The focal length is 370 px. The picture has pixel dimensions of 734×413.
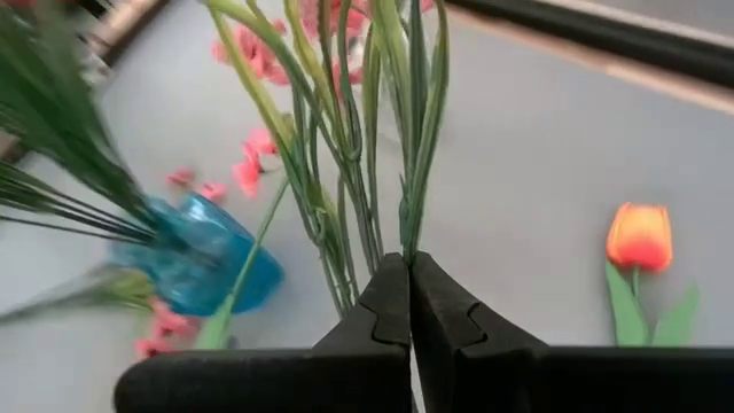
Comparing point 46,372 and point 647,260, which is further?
point 46,372

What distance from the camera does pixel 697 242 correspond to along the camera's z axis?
9.14 inches

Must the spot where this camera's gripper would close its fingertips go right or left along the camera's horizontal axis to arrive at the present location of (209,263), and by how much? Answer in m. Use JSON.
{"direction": "left", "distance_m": 0.119}

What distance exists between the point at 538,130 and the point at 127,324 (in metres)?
0.421

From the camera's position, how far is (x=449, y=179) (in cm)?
30.8

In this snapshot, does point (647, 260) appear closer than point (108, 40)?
Yes

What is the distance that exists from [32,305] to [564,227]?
0.559m

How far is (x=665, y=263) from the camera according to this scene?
0.750 feet

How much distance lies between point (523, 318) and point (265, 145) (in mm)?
297

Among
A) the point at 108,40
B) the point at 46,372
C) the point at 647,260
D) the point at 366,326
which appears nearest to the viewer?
the point at 366,326

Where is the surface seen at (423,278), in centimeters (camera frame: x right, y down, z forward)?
(1.2, 1.6, 8.6)

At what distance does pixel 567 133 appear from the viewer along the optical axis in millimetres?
290

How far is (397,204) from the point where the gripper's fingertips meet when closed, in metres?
0.207

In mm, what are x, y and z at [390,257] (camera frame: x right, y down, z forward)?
(5, 14, 102)

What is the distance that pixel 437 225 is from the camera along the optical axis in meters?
0.296

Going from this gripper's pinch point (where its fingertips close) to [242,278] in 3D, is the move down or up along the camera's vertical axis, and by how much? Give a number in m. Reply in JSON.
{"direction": "down", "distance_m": 0.033}

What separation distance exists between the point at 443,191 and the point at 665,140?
0.530 feet

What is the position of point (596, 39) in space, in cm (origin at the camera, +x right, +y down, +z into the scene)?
(19.1, -14.3, 31.2)

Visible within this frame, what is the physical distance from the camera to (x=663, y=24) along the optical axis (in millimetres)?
290

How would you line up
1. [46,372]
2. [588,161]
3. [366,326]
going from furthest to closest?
1. [46,372]
2. [588,161]
3. [366,326]

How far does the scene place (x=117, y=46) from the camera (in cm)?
56.5

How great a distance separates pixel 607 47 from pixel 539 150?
0.361 feet

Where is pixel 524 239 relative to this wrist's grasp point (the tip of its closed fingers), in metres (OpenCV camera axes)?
(0.101, 0.004, 0.160)

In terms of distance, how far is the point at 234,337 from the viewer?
31.8 cm

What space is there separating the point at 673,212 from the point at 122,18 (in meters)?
0.757

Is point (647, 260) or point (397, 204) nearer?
point (647, 260)

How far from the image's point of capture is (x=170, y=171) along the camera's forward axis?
431mm
